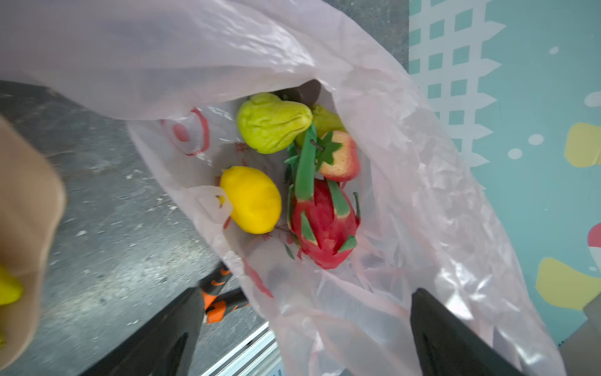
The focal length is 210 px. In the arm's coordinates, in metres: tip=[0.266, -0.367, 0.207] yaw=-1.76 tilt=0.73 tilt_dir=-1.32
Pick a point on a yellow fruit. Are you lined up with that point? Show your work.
Yellow fruit: at (253, 193)
Where the gripper would land if it went straight down: (219, 226)
Error right in the picture ≈ 0.046 m
Error up in the picture ≈ 0.015 m
Picture right, in the arm's axes = (cos(yaw), sin(yaw)) = (cos(-1.76), sin(-1.76)) = (-0.188, -0.982)
Picture up, in the arm's axes = (-sin(yaw), cos(yaw)) = (0.982, -0.188)
Move = error right × picture right + error up × picture up = 0.046 × (-0.188, -0.982) + 0.015 × (0.982, -0.188) = (0.006, -0.048) m
Target = tip + move = (0.266, -0.367) + (0.006, -0.048) = (0.272, -0.415) m
Length of the move = √(0.006² + (-0.048)²) = 0.048 m
Lined up (within 0.02 m)? 0.048 ≥ 0.02, so no
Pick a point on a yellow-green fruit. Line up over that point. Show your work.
Yellow-green fruit: at (272, 119)
Where the gripper would land if it went straight down: (219, 226)
Error right in the picture ≈ 0.069 m
Error up in the picture ≈ 0.088 m
Picture right, in the arm's axes = (cos(yaw), sin(yaw)) = (cos(-1.76), sin(-1.76)) = (-0.188, -0.982)
Picture up, in the arm's axes = (-sin(yaw), cos(yaw)) = (0.982, -0.188)
Move = error right × picture right + error up × picture up = 0.069 × (-0.188, -0.982) + 0.088 × (0.982, -0.188) = (0.073, -0.084) m
Target = tip + move = (0.266, -0.367) + (0.073, -0.084) = (0.339, -0.451) m
Length of the move = √(0.073² + (-0.084)²) = 0.111 m
Already lined up (within 0.02 m)? 0.111 ≥ 0.02, so no
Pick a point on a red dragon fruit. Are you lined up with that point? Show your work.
Red dragon fruit: at (324, 221)
Where the gripper would land if it went straight down: (219, 226)
Error right in the picture ≈ 0.129 m
Error up in the picture ≈ -0.027 m (measured parallel to the ground, though from here the point appears above the landing spot)
Picture right, in the arm's axes = (cos(yaw), sin(yaw)) = (cos(-1.76), sin(-1.76)) = (-0.188, -0.982)
Picture up, in the arm's axes = (-sin(yaw), cos(yaw)) = (0.982, -0.188)
Move = error right × picture right + error up × picture up = 0.129 × (-0.188, -0.982) + (-0.027) × (0.982, -0.188) = (-0.051, -0.122) m
Target = tip + move = (0.266, -0.367) + (-0.051, -0.122) = (0.215, -0.489) m
Length of the move = √((-0.051)² + (-0.122)²) = 0.132 m
Lined up (within 0.02 m)? 0.132 ≥ 0.02, so no
